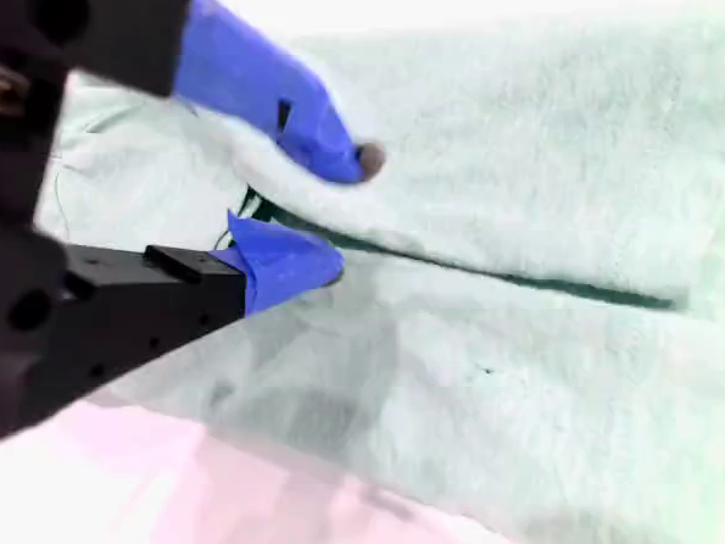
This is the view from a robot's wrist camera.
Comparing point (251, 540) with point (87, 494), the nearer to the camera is point (251, 540).
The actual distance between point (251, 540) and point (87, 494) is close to 3.8 inches.
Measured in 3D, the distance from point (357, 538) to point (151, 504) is 3.6 inches.
